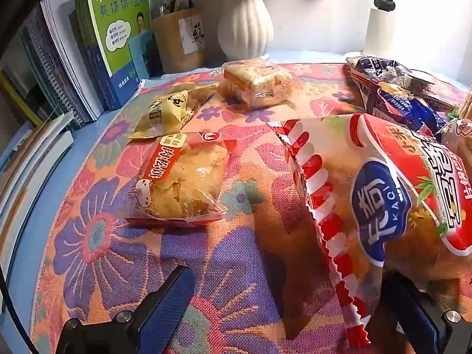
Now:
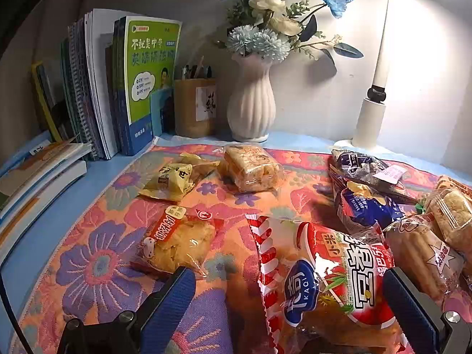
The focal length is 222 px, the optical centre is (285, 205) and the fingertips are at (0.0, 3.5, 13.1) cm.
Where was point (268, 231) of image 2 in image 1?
[304, 136]
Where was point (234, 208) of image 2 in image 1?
[246, 127]
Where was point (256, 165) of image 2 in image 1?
[264, 75]
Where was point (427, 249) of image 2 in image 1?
out of view
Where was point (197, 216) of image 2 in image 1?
[202, 140]
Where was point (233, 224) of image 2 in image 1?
[248, 144]
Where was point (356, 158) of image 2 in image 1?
[379, 61]
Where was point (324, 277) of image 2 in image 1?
[411, 184]
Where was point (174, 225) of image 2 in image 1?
[174, 156]
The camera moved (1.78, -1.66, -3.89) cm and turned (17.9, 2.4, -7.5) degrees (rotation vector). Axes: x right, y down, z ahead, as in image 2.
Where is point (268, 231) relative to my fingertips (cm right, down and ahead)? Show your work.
Match in image 1: (304, 136)
Lens distortion: small
With the camera's turn undone = (304, 136) rotated by (-17.9, -2.4, 7.5) degrees = (298, 210)
Disparity in x = 298 - 268 = 30 px
Pixels from centre = 298 - 285 = 13 px
Depth = (focal length * move right - pixels from centre * move ahead) / disparity = (222 * 1.78 - 13 * (-3.89)) / 30 = (395.16 - (-50.57)) / 30 = 445.73 / 30 = 14.9 cm
Right of the camera = (x - centre x) * depth / focal length = (268 - 285) * 14.9 / 222 = -1.1 cm
Down from the camera = (y - centre y) * depth / focal length = (231 - 205) * 14.9 / 222 = 1.7 cm
Offset = (right, down, depth) - fingertips = (-1.1, 1.7, 14.9) - (0.0, 3.5, 13.1) = (-1.1, -1.8, 1.8) cm
Is that point where the fingertips would close? no
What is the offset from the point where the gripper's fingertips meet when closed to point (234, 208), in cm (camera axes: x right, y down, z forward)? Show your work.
Match in image 1: (246, 127)
Lens distortion: too large to triangulate
Estimated depth ~ 23.2 cm
Right of the camera = (x - centre x) * depth / focal length = (234 - 285) * 23.2 / 222 = -5.3 cm
Down from the camera = (y - centre y) * depth / focal length = (208 - 205) * 23.2 / 222 = 0.3 cm
Offset = (right, down, depth) - fingertips = (-5.3, 0.3, 23.2) - (0.0, 3.5, 13.1) = (-5.3, -3.2, 10.1) cm
Is that point where the fingertips would close? no
